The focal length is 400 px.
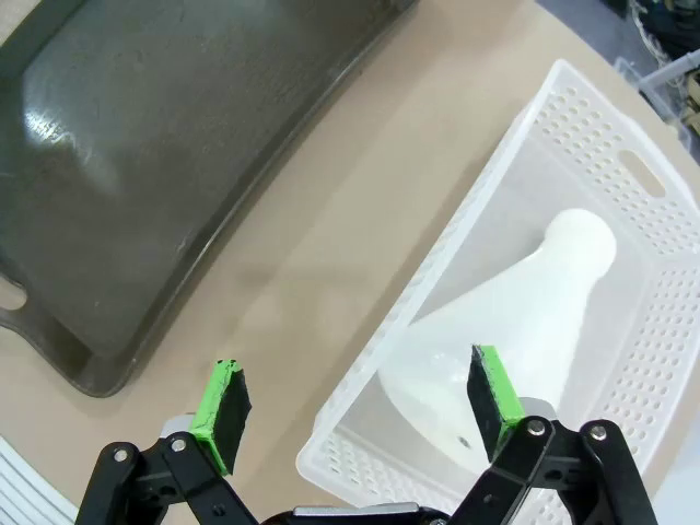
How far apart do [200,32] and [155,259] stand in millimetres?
172

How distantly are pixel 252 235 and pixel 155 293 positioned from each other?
0.072m

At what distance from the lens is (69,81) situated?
22.4cm

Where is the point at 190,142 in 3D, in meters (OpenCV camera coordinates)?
(-0.106, -0.086, 0.237)

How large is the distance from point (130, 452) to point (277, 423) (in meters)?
0.160

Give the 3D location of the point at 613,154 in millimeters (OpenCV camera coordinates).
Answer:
(195, -88, 241)

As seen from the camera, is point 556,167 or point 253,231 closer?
point 253,231

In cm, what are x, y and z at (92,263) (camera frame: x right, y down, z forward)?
(-17.1, -0.7, 22.2)

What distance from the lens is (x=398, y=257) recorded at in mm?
251

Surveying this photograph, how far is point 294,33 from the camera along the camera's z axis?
252 millimetres

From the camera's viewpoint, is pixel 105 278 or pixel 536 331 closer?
pixel 536 331

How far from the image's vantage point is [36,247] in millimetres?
216

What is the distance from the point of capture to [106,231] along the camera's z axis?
22.5 cm

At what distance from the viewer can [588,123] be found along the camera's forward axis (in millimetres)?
234

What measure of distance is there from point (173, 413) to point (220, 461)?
0.156 meters

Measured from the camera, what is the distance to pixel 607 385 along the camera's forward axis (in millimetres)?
271

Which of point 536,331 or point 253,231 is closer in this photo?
point 536,331

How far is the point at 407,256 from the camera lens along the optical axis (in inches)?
9.94

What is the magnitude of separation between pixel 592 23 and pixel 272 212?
7.046ft

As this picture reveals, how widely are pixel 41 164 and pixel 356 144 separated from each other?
23.4 cm

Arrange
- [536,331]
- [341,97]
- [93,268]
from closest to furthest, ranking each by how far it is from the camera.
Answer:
[536,331] → [93,268] → [341,97]

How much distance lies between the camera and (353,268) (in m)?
0.249

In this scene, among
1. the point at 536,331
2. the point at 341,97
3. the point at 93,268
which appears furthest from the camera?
the point at 341,97
